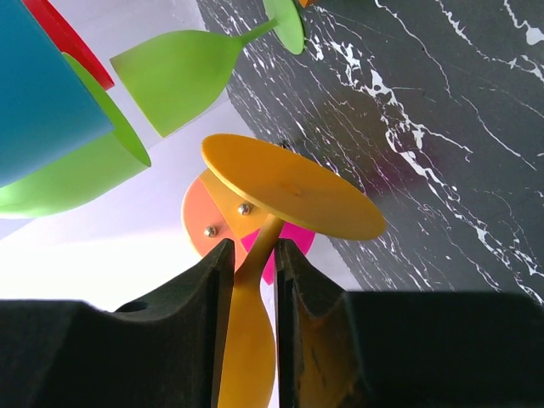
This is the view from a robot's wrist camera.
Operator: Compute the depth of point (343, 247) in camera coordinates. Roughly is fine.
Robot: 72 centimeters.
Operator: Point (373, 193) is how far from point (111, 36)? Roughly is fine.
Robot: 59 centimeters.
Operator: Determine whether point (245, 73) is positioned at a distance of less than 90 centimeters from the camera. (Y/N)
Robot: Y.
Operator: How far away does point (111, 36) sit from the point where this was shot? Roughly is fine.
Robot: 64 centimeters.
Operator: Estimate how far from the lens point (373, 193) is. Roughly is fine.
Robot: 39 centimeters.
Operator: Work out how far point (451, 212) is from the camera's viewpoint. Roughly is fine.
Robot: 26 centimeters.
